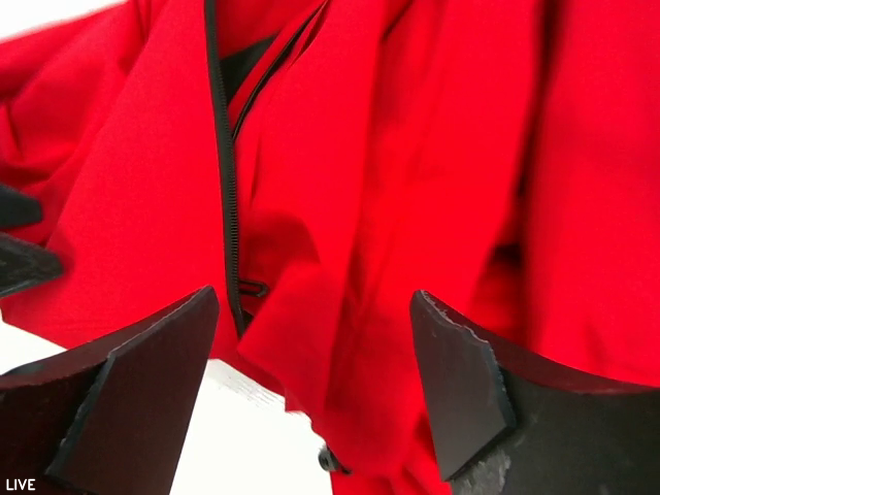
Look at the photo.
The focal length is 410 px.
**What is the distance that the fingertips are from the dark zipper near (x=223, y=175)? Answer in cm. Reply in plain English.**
Right now, the dark zipper near (x=223, y=175) is 8.2 centimetres from the gripper tips.

